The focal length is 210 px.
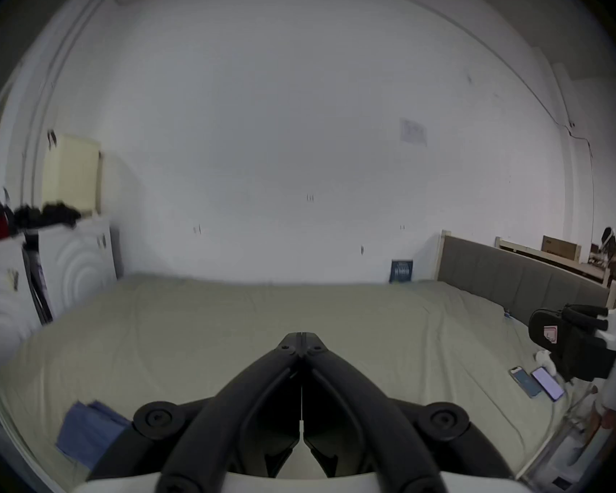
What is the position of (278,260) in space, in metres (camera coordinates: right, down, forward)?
(-0.173, 0.081, 1.188)

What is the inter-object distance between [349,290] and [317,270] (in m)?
0.232

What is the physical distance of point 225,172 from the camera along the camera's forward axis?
1.104 meters

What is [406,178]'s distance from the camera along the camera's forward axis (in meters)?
1.192

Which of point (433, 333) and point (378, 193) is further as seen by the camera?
point (378, 193)

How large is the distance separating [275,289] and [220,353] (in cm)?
61.5

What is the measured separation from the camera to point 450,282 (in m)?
1.184

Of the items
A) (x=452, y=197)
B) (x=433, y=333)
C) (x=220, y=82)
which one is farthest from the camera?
(x=452, y=197)

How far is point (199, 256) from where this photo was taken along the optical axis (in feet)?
3.763

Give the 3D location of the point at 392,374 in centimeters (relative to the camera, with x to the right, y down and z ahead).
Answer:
(24.3, 36.5, 48.5)

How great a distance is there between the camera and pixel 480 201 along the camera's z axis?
1227 mm

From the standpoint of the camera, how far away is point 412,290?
3.662ft

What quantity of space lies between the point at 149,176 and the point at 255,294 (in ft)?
3.516

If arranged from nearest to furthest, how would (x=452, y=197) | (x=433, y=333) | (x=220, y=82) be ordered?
(x=433, y=333) < (x=220, y=82) < (x=452, y=197)

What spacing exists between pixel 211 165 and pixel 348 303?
1109 millimetres

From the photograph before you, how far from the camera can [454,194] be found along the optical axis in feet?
3.983

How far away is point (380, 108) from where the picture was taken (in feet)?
3.690

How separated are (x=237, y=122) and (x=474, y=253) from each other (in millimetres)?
1651

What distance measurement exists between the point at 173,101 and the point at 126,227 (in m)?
0.961

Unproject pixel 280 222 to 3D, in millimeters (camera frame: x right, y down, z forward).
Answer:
(-159, -136, 1166)

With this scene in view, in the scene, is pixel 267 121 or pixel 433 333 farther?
pixel 267 121

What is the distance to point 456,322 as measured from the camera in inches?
26.47
